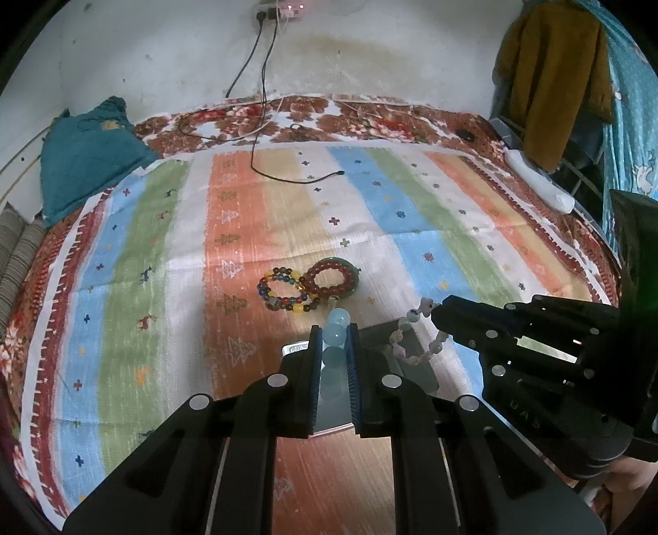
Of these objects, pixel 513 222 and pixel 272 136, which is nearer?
pixel 513 222

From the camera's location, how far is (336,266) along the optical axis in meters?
0.385

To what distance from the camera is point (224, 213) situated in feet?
1.417

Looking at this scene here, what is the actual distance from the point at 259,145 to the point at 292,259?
1.430 feet

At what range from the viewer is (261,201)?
1.535 ft

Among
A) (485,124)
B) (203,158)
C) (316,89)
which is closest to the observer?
(203,158)

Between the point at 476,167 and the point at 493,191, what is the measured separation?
170 millimetres

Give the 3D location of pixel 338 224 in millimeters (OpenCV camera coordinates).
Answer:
(9, -84, 446)

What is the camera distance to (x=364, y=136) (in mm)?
757

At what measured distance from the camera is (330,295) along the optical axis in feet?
1.154

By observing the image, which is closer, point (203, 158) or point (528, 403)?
point (528, 403)

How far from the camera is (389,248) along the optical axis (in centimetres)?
42.0

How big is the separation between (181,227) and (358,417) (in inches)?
17.69

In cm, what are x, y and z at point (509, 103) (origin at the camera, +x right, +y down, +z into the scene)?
(91.4, -87.0, 84.8)

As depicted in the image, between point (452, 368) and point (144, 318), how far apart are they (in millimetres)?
427

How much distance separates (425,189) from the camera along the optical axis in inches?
22.87

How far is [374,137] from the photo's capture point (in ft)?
2.509

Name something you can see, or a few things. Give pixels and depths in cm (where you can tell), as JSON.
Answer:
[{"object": "floral sheet", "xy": [370, 119], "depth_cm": 81.2}, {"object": "stained white wall", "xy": [165, 50]}]
